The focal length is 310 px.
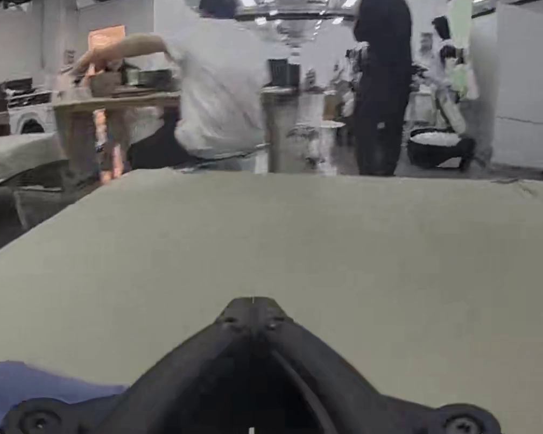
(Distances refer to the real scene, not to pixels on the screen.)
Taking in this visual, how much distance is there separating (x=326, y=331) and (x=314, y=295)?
0.277ft

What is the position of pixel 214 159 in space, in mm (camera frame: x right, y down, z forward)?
(-265, -266, 1390)

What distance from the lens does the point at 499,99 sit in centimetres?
246.4

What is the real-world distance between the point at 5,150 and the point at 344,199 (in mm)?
1633

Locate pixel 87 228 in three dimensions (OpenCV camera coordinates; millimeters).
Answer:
(-467, 44, 695)

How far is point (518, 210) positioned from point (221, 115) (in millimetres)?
1216

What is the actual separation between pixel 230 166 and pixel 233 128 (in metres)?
0.19

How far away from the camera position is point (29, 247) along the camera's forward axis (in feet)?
1.92

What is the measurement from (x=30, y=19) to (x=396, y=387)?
27.874 feet

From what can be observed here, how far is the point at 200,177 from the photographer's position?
1.07 meters

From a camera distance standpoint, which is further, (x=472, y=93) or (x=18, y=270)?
(x=472, y=93)

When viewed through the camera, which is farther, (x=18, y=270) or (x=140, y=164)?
(x=140, y=164)

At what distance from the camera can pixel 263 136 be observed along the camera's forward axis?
1.49 metres

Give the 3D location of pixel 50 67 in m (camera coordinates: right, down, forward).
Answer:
(-5.148, -3.312, 5.257)

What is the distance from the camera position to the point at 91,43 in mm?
5764

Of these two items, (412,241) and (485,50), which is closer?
(412,241)

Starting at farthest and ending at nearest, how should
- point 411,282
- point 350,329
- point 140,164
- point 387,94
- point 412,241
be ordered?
point 387,94, point 140,164, point 412,241, point 411,282, point 350,329

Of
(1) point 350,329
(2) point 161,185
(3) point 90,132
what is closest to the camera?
(1) point 350,329

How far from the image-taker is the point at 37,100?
180.9cm

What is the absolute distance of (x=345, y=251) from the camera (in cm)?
63.4

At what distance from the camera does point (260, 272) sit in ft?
1.87

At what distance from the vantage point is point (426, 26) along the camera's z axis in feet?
14.95

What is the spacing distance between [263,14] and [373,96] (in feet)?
23.52
